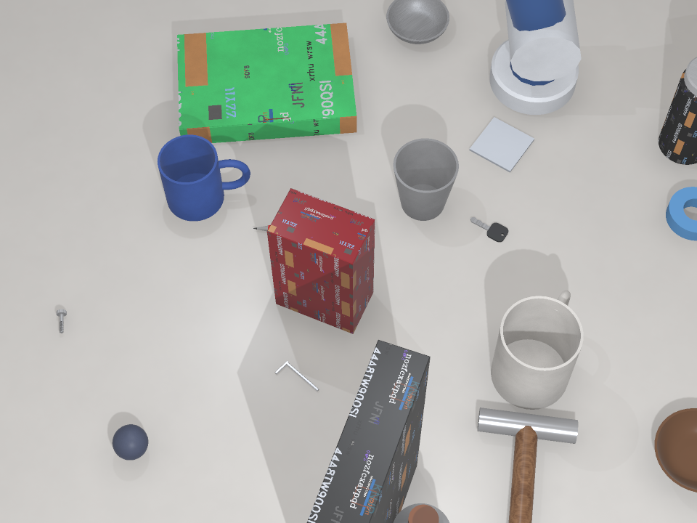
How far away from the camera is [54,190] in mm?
1556

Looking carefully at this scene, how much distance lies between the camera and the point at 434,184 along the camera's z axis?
1.547m

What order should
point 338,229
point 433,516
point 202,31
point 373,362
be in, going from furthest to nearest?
point 202,31, point 338,229, point 433,516, point 373,362

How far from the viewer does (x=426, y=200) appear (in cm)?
147.2

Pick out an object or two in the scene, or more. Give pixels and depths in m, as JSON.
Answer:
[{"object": "hammer", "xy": [526, 449], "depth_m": 1.355}, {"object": "box", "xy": [322, 260], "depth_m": 1.327}]

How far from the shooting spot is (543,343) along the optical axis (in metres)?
1.442

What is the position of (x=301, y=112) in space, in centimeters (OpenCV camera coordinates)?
(-6.0, -19.2, 157.1)

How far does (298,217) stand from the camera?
1.333 metres

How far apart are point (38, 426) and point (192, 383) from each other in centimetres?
18.1

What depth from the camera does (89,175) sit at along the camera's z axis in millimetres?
1568

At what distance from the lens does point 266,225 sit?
60.20 inches

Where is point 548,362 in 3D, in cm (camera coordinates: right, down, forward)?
(23.4, 11.8, 143.0)

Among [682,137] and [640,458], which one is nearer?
[640,458]

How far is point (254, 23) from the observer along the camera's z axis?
168.9 centimetres

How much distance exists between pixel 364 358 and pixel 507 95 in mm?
410

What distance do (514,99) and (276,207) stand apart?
1.117ft

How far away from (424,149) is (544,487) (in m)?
0.432

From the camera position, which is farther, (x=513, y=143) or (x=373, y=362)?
(x=513, y=143)
